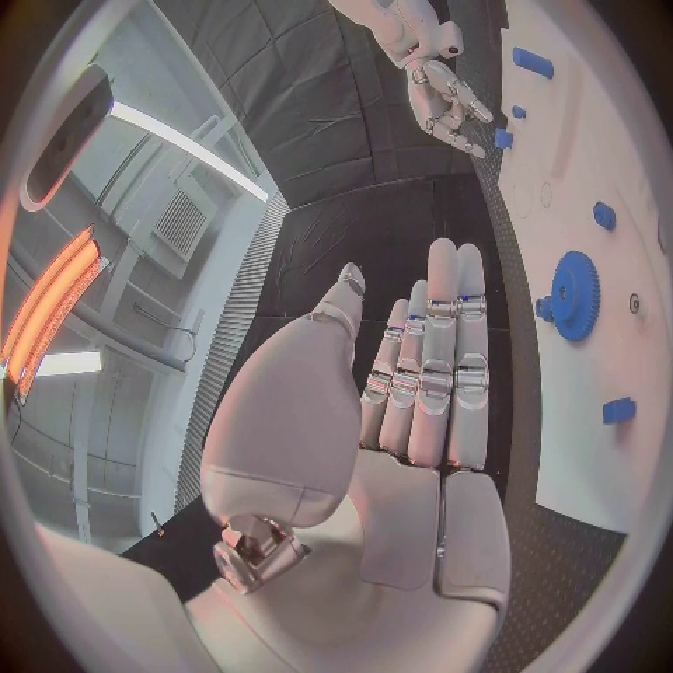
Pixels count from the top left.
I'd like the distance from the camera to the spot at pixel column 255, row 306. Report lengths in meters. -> about 1.184 meters
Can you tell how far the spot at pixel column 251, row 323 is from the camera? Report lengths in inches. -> about 45.7 inches
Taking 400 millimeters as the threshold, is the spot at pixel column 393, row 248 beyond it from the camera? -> yes
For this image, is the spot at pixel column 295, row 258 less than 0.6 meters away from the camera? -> no
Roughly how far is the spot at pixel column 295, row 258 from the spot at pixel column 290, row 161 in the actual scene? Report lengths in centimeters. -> about 52.9 centimeters
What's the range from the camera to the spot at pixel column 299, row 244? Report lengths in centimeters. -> about 115.8 centimeters
